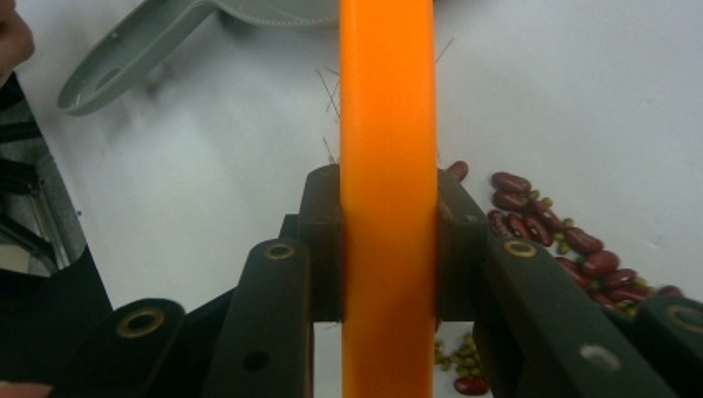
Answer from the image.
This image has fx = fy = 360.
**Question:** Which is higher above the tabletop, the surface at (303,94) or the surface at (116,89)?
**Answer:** It's the surface at (116,89).

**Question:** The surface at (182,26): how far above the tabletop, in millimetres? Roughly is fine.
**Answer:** Its height is 31 mm.

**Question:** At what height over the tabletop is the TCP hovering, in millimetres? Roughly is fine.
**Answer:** I'd estimate 61 mm.

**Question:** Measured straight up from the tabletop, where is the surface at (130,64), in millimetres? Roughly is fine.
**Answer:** It's 37 mm up.

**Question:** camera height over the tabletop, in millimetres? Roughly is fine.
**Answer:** It's 170 mm up.

